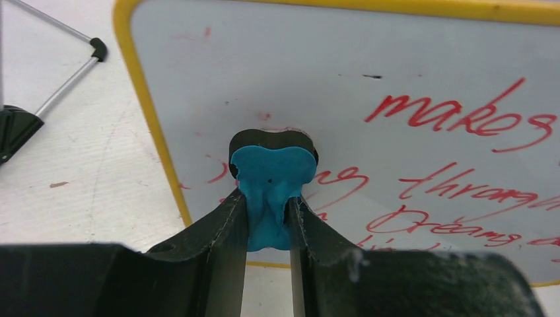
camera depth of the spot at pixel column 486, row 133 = 12.5 centimeters.
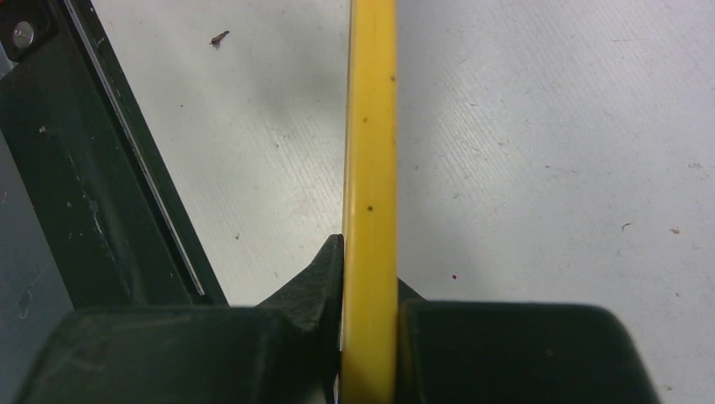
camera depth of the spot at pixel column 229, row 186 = 33.5 centimeters.
